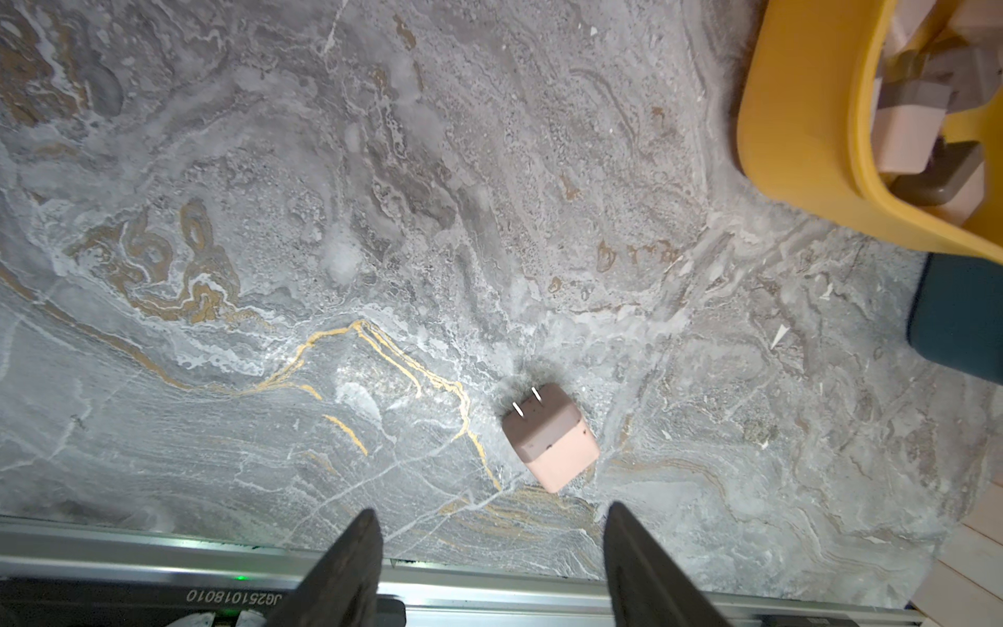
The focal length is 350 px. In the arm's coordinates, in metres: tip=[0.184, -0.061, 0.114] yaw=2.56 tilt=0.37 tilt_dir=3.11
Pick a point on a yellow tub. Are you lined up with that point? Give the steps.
Yellow tub: pixel (806, 158)
Where the gripper would land: (433, 369)
Offset right in the image: about 0.162 m
Offset up in the image: about 0.097 m
Image right, in the arm's axes = (cos(yaw), sin(yaw)) = (cos(2.56), sin(2.56)) = (-0.836, 0.549)
Image up, in the arm's axes = (-sin(yaw), cos(yaw)) = (-0.549, -0.836)
Move = offset right * image right + offset up * image up = 0.162 * (-0.836, 0.549) + 0.097 * (-0.549, -0.836) = (-0.189, 0.008) m
Goal = tip + move = (0.184, -0.061) + (-0.189, 0.008) = (-0.005, -0.053) m
Distance to move = sqrt((-0.189)^2 + 0.008^2) = 0.189 m
Lined up (within 0.02 m)? 0.189 >= 0.02, so no
